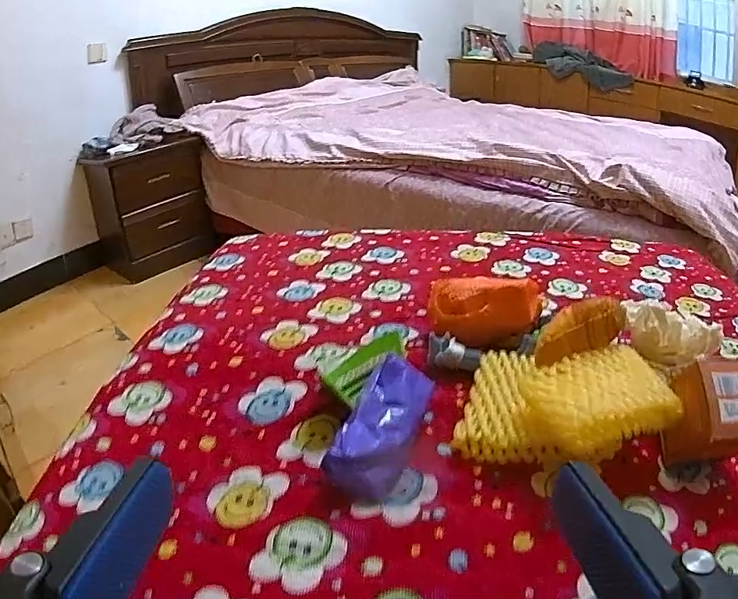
How much distance separates the camera from pixel [580, 284]? Roughly is fine.
Approximately 413 millimetres.
Which lies at the greater depth: pixel [44, 178] or pixel [57, 520]?
Pixel [44, 178], it's more distant.
Checking: how far is pixel [537, 367] from my camera right now? Roughly is fine.
I'd say 253 millimetres.
Is it pixel [512, 565] or pixel [567, 0] that's closer to the camera?
Pixel [512, 565] is in front.
What's the distance to pixel [266, 287] from the camera position? Roughly is fine.
The camera is 423 millimetres from pixel [266, 287].
